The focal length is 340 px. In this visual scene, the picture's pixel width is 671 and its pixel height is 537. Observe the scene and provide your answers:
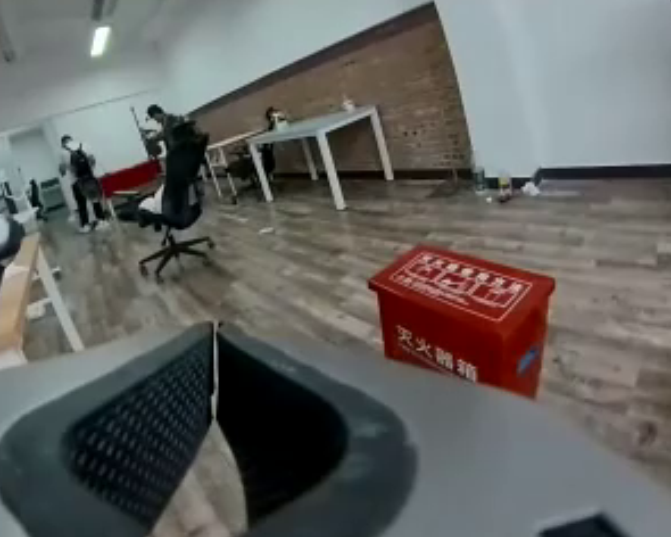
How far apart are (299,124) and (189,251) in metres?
1.73

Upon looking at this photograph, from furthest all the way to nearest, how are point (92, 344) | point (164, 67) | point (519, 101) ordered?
point (164, 67), point (519, 101), point (92, 344)

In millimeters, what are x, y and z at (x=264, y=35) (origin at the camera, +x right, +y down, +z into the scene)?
(-664, -2603, 3240)

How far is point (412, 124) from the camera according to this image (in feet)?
9.44

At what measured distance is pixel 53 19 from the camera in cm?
281.5

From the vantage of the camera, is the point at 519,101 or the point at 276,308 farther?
the point at 519,101

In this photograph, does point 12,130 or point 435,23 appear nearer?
point 435,23

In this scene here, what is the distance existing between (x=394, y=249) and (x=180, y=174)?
1476mm

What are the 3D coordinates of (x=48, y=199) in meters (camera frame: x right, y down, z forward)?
(-4.707, -0.889, 4.363)

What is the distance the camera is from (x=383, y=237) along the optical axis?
90.91 inches

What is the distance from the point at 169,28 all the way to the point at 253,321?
556.0 centimetres

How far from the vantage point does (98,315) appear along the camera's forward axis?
6.551 feet

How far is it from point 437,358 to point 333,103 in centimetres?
311.3

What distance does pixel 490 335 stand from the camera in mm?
649

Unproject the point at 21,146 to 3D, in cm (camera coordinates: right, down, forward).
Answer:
(-508.3, -171.5, 383.4)

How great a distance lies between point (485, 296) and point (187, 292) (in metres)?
1.89

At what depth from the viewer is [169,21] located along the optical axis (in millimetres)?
4275

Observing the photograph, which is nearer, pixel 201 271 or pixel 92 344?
pixel 92 344

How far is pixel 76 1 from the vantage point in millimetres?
2671

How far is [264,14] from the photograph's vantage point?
3.05 metres

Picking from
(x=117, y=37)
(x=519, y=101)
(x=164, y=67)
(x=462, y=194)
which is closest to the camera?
(x=519, y=101)

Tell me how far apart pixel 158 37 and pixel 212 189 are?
132.22 inches

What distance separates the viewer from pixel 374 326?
156.3 cm
